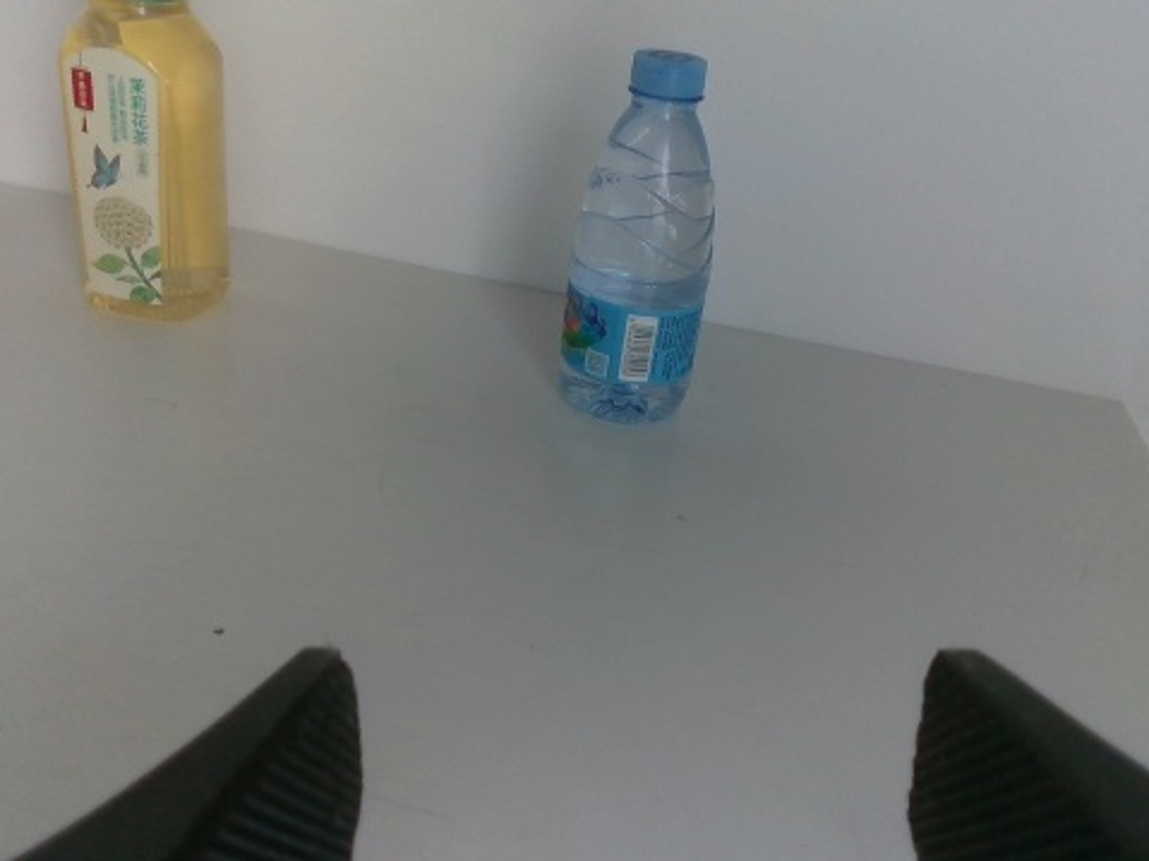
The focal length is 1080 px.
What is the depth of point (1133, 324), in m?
0.60
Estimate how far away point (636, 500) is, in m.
0.47
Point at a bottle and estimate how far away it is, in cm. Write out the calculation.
Location: (639, 284)
Endpoints: (618, 422), (671, 51)
Size in pixels = sqrt((671 - 618)^2 + (422 - 51)^2) = 375 px
Actual size: about 16.8 cm
Distance from the camera = focal length * actual size / size in pixels = 1080 * 16.8 / 375 = 48.4 cm
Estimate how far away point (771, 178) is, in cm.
59.8
